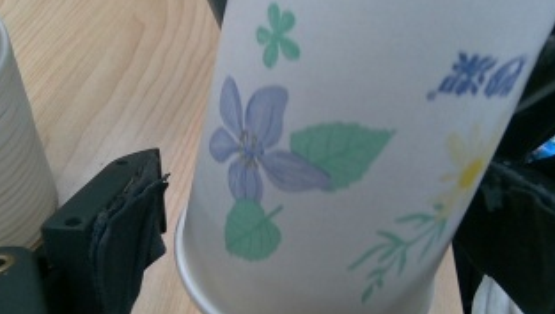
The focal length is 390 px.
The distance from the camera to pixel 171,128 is 24.6 cm.
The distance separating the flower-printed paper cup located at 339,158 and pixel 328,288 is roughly 3.6 cm.
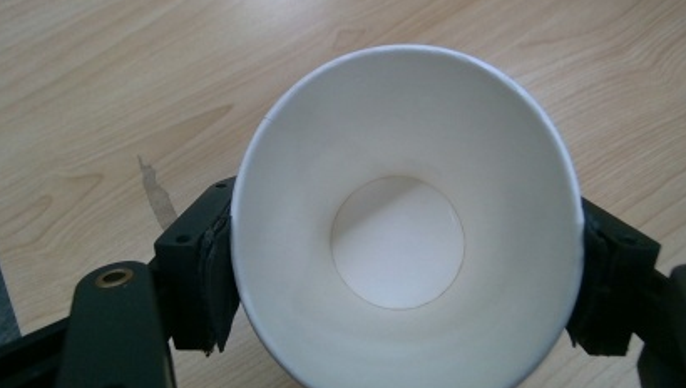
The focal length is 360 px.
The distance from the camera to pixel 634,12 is 20.3 cm.
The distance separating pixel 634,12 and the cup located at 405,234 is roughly 20.1 cm.
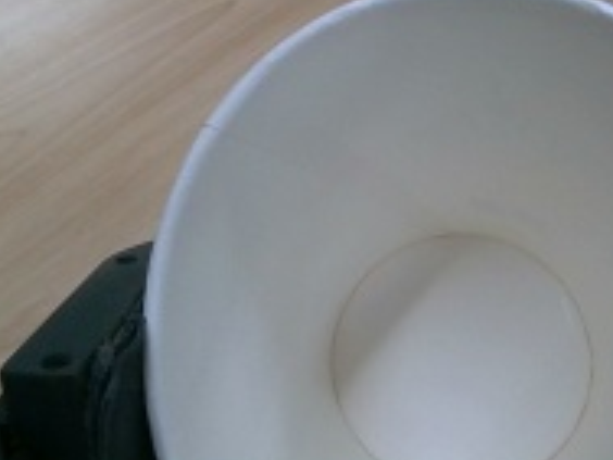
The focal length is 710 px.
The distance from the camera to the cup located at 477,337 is 11.9 cm.
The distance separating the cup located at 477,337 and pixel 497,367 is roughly 0.6 cm.
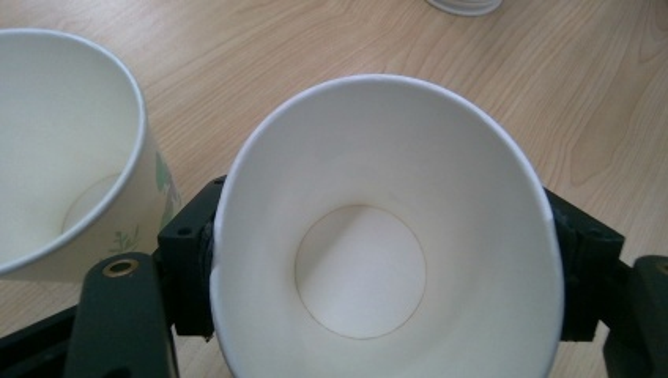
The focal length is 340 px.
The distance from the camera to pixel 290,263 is 12.2 cm.
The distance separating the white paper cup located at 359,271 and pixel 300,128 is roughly 6.4 cm.
